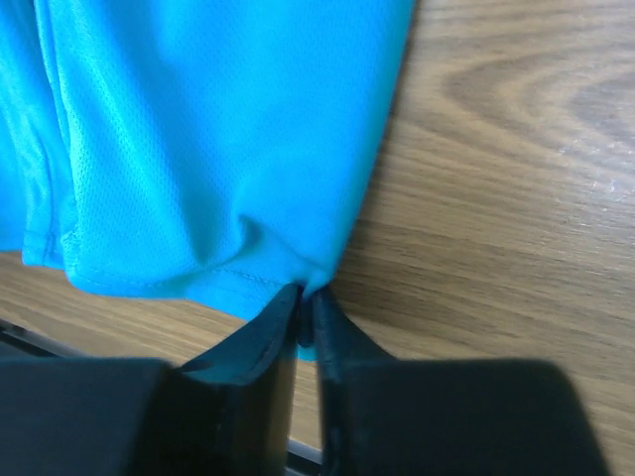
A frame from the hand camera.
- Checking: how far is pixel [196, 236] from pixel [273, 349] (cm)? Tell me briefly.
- About 6.3 centimeters, straight-line.
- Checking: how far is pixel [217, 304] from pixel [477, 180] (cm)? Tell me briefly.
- About 10.9 centimeters, straight-line.
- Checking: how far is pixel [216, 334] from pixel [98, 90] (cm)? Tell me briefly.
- About 11.6 centimeters, straight-line.
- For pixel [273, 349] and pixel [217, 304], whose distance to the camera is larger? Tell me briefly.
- Pixel [217, 304] is farther.
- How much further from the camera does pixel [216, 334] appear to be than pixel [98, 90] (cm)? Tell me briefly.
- Roughly 6.8 centimeters farther from the camera.
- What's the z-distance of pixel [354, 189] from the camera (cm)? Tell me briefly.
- It's about 11.6 centimeters away.
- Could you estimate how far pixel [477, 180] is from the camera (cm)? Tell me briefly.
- That's 10.9 centimeters.
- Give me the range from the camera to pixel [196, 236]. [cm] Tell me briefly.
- Roughly 13.3 centimeters from the viewpoint.
